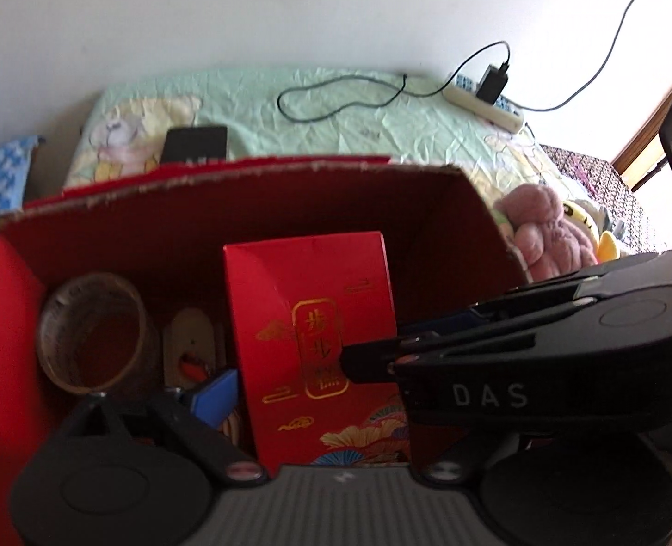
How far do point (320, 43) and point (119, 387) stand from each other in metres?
0.54

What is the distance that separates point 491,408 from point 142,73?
577 mm

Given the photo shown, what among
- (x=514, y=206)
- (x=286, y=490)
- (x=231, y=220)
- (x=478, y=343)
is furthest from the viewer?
(x=514, y=206)

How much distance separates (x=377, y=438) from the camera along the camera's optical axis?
148 mm

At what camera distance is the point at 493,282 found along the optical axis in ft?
0.63

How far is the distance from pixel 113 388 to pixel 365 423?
0.450 feet

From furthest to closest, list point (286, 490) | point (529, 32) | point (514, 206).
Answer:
point (529, 32), point (514, 206), point (286, 490)

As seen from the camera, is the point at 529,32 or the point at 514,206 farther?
the point at 529,32

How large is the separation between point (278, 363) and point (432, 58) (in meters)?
0.63

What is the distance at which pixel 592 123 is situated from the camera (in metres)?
0.80

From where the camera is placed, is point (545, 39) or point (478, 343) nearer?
point (478, 343)

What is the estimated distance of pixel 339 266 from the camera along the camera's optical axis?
15.6 centimetres

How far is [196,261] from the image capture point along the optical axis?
0.678ft

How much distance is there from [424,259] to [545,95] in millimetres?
769

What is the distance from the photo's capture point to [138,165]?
0.31 m

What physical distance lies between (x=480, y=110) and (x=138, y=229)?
0.58m

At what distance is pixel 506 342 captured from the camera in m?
0.07

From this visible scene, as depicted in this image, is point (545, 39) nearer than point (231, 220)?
No

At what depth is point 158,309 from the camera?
22.9cm

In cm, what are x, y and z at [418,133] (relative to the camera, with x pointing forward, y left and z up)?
(45.2, -11.6, 19.9)

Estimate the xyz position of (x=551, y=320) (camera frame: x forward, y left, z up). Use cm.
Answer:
(8.0, -5.8, -1.3)

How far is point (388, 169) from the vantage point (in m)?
0.19

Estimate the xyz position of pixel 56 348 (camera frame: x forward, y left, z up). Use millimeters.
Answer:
(166, 184, -47)
